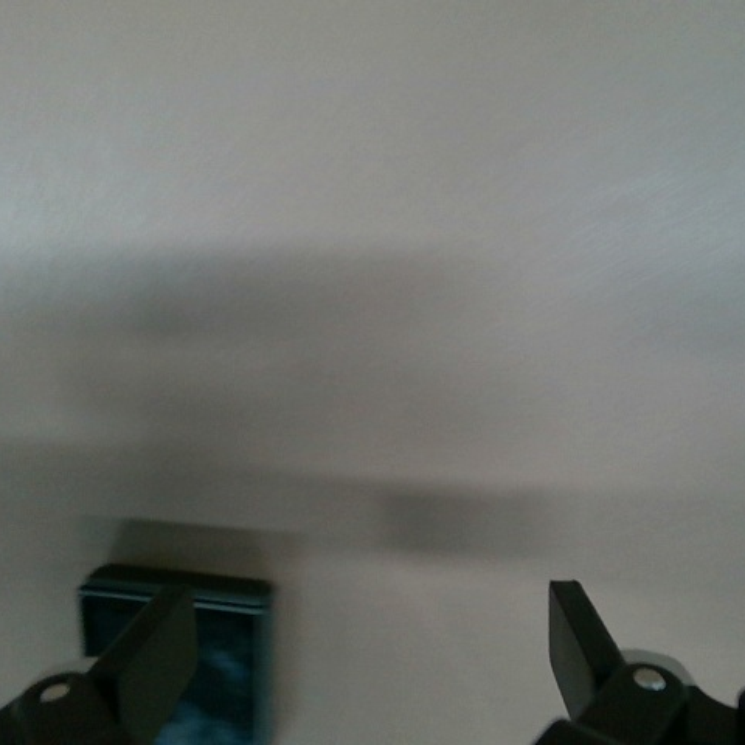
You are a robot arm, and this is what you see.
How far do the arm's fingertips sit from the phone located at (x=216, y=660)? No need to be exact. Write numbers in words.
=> Ten centimetres
